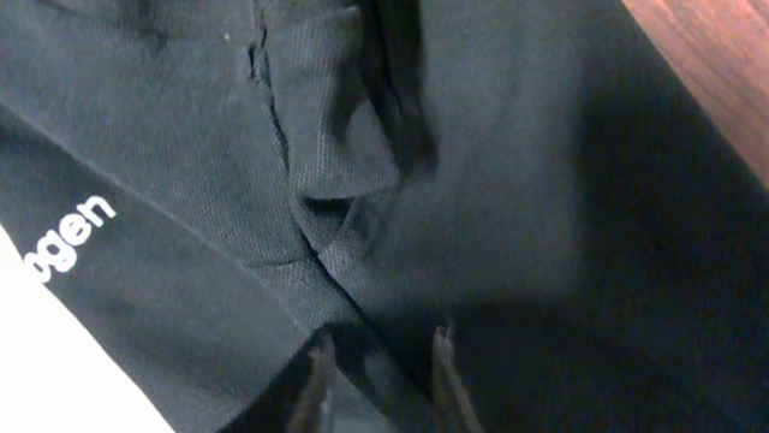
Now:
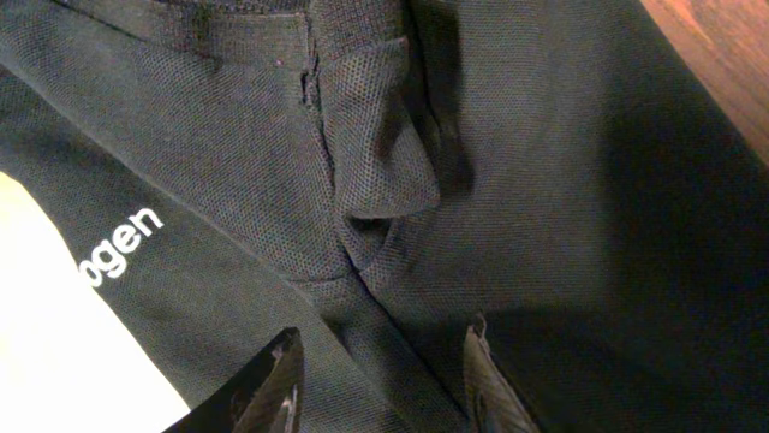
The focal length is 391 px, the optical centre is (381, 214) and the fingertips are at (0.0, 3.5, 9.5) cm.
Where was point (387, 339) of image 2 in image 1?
[353, 324]
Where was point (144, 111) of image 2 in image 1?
[83, 91]
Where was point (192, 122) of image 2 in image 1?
[136, 102]
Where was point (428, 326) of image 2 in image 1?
[391, 309]
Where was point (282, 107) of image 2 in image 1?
[232, 84]
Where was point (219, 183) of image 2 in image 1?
[166, 166]
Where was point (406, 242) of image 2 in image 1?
[367, 223]
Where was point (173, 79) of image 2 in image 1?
[113, 57]
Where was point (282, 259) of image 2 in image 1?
[236, 243]
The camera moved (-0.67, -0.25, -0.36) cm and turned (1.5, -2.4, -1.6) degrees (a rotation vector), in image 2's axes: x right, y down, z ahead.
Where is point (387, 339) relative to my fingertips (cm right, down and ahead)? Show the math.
Match in image 1: (353, 324)
Lens distortion: small
Without the rotation = (353, 324) rotated by (-1.5, 2.4, 1.6) degrees = (366, 334)
Shift in x = 366 - 387 = -21 px
Pixels from centre = 366 - 381 = -15 px
Depth = (focal length * move right - pixels from centre * move ahead) / shift = (391 * (-0.67) - (-15) * (-0.36)) / (-21) = (-261.97 - 5.4) / (-21) = -267.37 / (-21) = 12.7 cm
Right of the camera = (x - centre x) * depth / focal length = (387 - 381) * 12.7 / 391 = 0.2 cm
Down from the camera = (y - centre y) * depth / focal length = (339 - 214) * 12.7 / 391 = 4.1 cm
Offset = (right, down, depth) - fingertips = (0.2, 4.1, 12.7) - (0.0, 3.5, 9.5) = (0.2, 0.6, 3.2) cm
Between the fingers? no
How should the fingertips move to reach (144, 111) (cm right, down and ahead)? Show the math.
Match in image 1: (83, 91)
Lens distortion: small
Without the rotation = (83, 91) rotated by (-1.5, 2.4, 1.6) degrees = (114, 98)
Shift in x = 114 - 144 = -30 px
Pixels from centre = 114 - 381 = -267 px
Depth = (focal length * move right - pixels from centre * move ahead) / shift = (391 * (-0.67) - (-267) * (-0.36)) / (-30) = (-261.97 - 96.12) / (-30) = -358.09 / (-30) = 11.9 cm
Right of the camera = (x - centre x) * depth / focal length = (144 - 381) * 11.9 / 391 = -7.2 cm
Down from the camera = (y - centre y) * depth / focal length = (111 - 214) * 11.9 / 391 = -3.1 cm
Offset = (right, down, depth) - fingertips = (-7.2, -3.1, 11.9) - (0.0, 3.5, 9.5) = (-7.2, -6.6, 2.4) cm
Between the fingers? no
